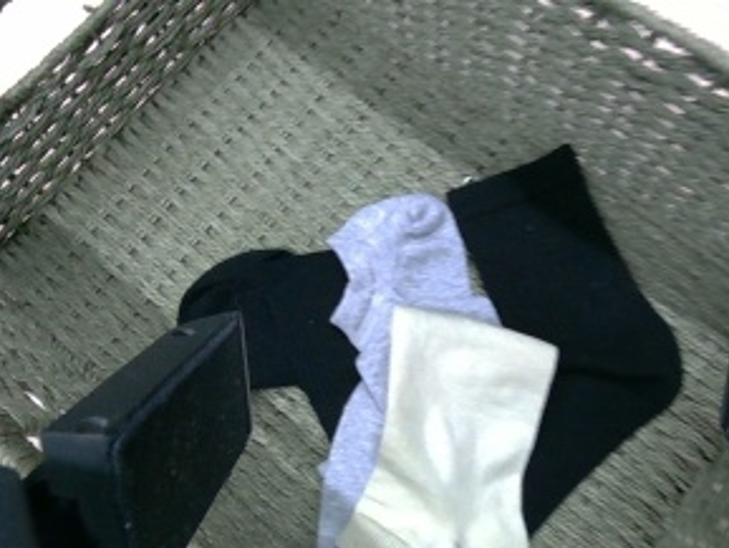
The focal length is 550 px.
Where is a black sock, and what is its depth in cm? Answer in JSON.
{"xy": [568, 299], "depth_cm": 28.2}
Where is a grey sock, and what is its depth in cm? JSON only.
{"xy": [397, 246], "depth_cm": 27.9}
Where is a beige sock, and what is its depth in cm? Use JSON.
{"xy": [435, 534], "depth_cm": 24.6}
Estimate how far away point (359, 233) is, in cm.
28.5
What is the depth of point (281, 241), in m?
0.31
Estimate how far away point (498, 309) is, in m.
0.28
